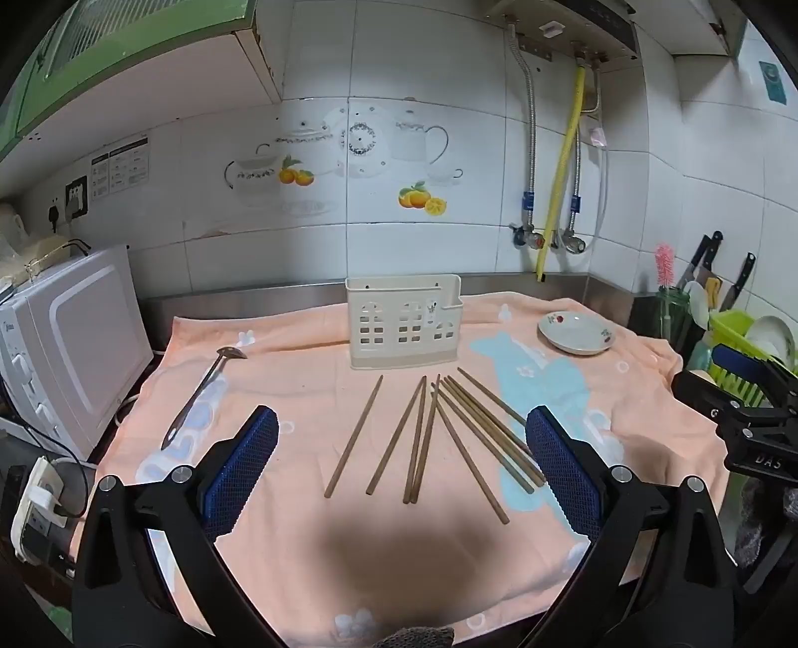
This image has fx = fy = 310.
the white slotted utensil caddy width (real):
18.7 cm
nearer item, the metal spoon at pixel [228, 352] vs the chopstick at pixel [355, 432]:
The chopstick
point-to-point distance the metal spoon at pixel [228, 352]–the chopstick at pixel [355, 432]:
27.8 cm
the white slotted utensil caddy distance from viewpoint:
48.8 cm
